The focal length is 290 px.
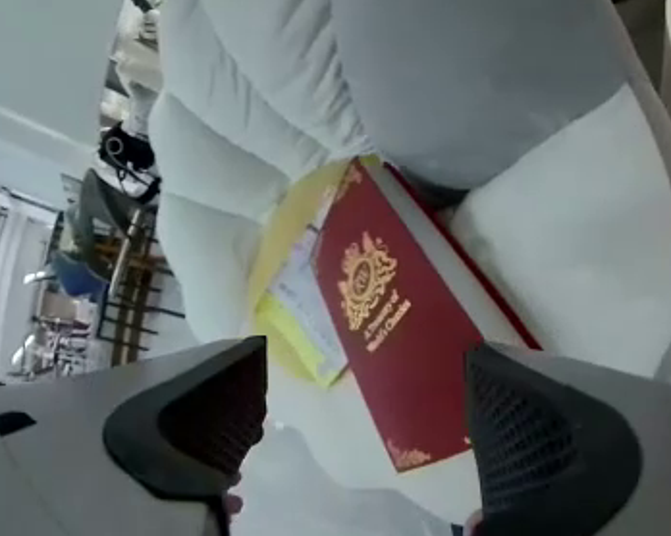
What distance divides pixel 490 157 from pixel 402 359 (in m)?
0.173

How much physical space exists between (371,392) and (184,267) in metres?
0.535

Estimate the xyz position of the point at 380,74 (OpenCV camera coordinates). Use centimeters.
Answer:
(3.6, -16.0, 20.5)

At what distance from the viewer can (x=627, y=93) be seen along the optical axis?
0.088 metres

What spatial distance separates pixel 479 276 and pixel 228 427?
0.187 m

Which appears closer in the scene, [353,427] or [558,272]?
[558,272]

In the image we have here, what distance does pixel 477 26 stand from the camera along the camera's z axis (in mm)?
117

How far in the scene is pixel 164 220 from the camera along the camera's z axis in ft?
2.102

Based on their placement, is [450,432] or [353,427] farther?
[353,427]

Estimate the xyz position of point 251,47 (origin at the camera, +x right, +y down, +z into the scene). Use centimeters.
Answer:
(-11.0, -26.1, 28.5)

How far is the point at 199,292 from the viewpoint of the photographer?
0.639 meters

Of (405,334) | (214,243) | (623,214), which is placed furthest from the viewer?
(214,243)

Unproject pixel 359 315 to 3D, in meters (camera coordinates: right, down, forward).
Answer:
(0.023, 0.047, 0.291)

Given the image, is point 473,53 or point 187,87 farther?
point 187,87

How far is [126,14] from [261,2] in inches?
36.11

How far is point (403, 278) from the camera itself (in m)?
0.230

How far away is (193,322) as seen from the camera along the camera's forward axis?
2.214 ft

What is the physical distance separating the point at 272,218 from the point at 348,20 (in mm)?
439

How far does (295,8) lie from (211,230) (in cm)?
49.3

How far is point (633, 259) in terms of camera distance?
110mm

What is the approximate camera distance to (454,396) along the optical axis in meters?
0.187

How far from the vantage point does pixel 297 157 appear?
0.489 meters

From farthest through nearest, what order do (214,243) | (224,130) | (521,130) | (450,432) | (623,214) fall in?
(214,243), (224,130), (450,432), (521,130), (623,214)
